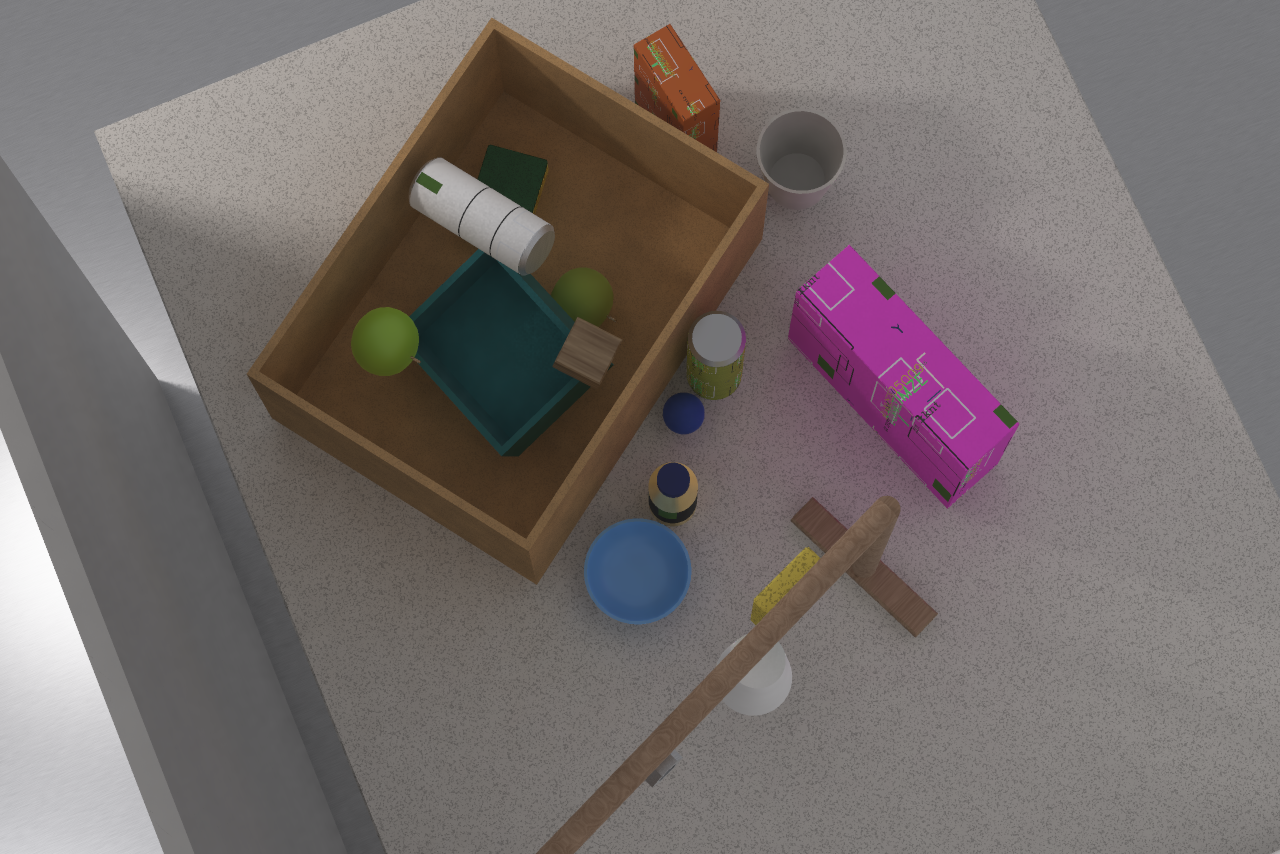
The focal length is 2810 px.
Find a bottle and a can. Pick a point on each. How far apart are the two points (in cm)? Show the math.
Bottle: pixel (673, 494), depth ≈ 254.0 cm
Can: pixel (481, 216), depth ≈ 253.9 cm
Difference in the image plane ≈ 30.5 cm
Depth difference = 254.0 − 253.9 = 0.1 cm
Straight-line distance = √(difference in the image plane² + depth difference²) = √(30.5² + 0.1²) = 30.5 cm
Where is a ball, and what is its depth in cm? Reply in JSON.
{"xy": [683, 413], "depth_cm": 262.7}
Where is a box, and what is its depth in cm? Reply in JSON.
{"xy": [675, 87], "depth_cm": 256.2}
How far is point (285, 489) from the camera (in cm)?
265.3
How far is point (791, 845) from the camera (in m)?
2.57
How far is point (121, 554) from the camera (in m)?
2.33
